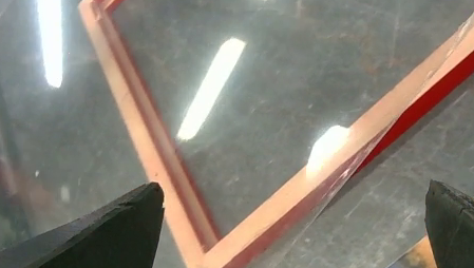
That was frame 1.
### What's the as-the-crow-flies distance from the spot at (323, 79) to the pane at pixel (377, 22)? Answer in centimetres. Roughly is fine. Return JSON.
{"value_cm": 5}

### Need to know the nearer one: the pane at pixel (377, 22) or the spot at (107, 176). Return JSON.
{"value": "pane at pixel (377, 22)"}

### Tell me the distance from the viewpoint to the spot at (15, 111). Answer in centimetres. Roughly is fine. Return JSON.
{"value_cm": 53}

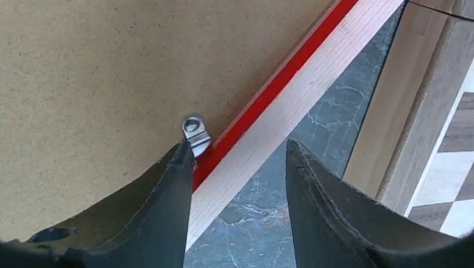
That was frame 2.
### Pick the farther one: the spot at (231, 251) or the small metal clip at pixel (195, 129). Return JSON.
{"value": "spot at (231, 251)"}

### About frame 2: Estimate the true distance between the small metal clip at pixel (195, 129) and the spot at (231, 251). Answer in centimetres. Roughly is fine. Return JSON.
{"value_cm": 8}

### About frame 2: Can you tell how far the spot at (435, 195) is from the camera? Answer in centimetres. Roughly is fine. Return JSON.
{"value_cm": 21}

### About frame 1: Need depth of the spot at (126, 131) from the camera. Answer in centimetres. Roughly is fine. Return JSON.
{"value_cm": 40}

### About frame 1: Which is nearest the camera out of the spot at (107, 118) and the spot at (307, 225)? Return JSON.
{"value": "spot at (307, 225)"}

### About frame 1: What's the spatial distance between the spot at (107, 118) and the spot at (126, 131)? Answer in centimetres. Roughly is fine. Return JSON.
{"value_cm": 3}

